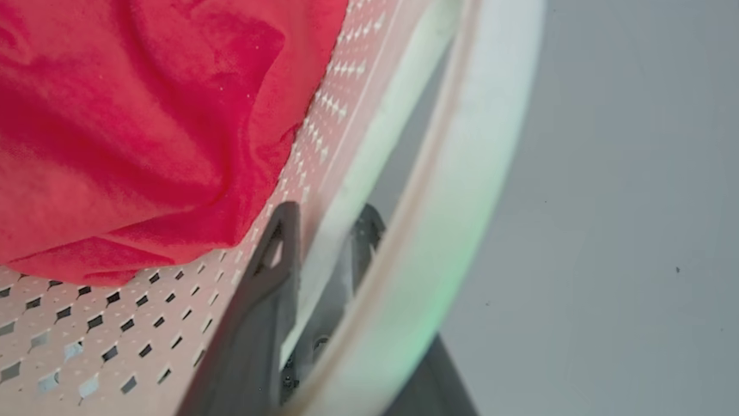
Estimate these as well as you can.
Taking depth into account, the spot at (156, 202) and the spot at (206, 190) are 22 mm apart.
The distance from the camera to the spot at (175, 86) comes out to 180 mm.
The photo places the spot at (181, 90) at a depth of 181 mm.
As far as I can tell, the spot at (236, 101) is 188 mm from the camera.
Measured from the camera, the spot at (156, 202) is 177 mm away.
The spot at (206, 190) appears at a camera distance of 186 mm.
